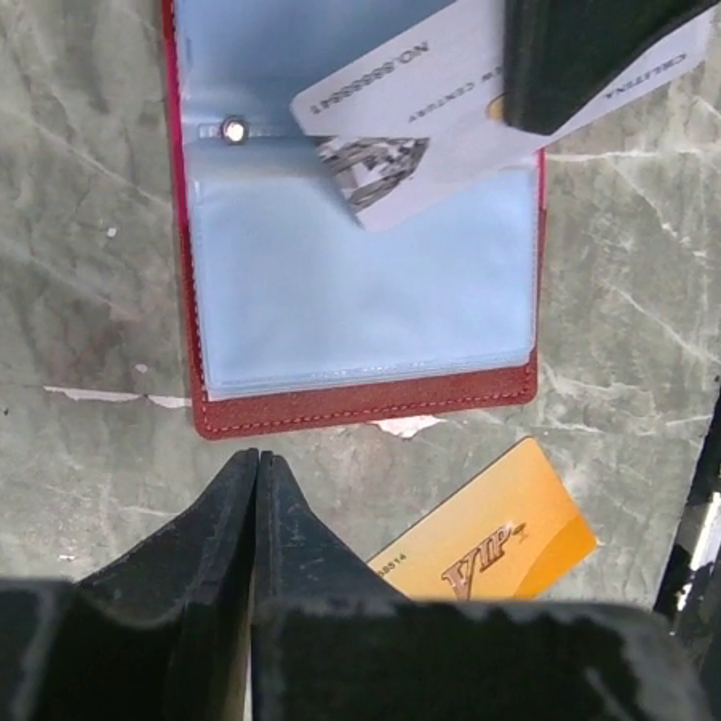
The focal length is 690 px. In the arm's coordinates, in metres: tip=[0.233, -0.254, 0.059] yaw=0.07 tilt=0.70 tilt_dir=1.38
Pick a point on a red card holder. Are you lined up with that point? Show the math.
Red card holder: pixel (262, 414)
Where the gripper would land if lowered vertically: (232, 417)
Error right in the image ≈ 0.009 m
Error up in the image ≈ 0.000 m
Image right, in the arm's axes = (cos(yaw), sin(yaw)) = (cos(0.07), sin(0.07)) = (0.998, 0.070)
Image up, in the arm's axes = (-sin(yaw), cos(yaw)) = (-0.070, 0.998)
Move = error right · image right + error up · image up = 0.009 · (0.998, 0.070) + 0.000 · (-0.070, 0.998) = (0.009, 0.001) m
Target = tip + move = (0.233, -0.254) + (0.009, 0.001) = (0.242, -0.253) m
Length of the move = √(0.009² + 0.001²) = 0.009 m
Lined up (within 0.02 m)? 0.009 < 0.02, so yes
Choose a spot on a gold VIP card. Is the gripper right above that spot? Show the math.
Gold VIP card: pixel (502, 539)
Where the gripper would land if lowered vertically: (232, 417)
Error right in the image ≈ 0.092 m
Error up in the image ≈ -0.049 m
Image right, in the arm's axes = (cos(yaw), sin(yaw)) = (cos(0.07), sin(0.07)) = (0.998, 0.070)
Image up, in the arm's axes = (-sin(yaw), cos(yaw)) = (-0.070, 0.998)
Move = error right · image right + error up · image up = 0.092 · (0.998, 0.070) + (-0.049) · (-0.070, 0.998) = (0.095, -0.042) m
Target = tip + move = (0.233, -0.254) + (0.095, -0.042) = (0.328, -0.296) m
Length of the move = √(0.095² + (-0.042)²) = 0.104 m
Lined up (within 0.02 m)? 0.104 ≥ 0.02, so no
